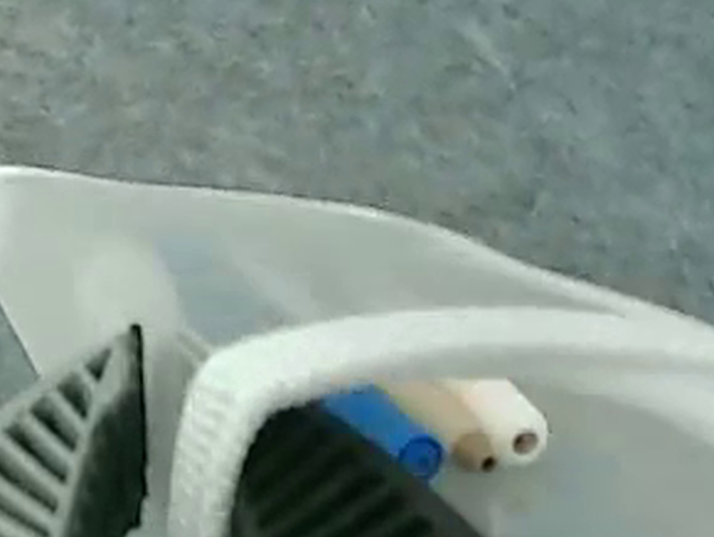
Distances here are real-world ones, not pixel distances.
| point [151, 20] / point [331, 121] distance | 0.07 m. |
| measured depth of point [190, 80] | 0.37 m. |
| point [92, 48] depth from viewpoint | 0.36 m. |
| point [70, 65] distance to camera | 0.36 m. |
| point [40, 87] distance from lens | 0.35 m. |
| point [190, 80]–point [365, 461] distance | 0.28 m. |
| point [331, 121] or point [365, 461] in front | Point [365, 461]. |
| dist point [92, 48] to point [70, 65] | 0.01 m. |
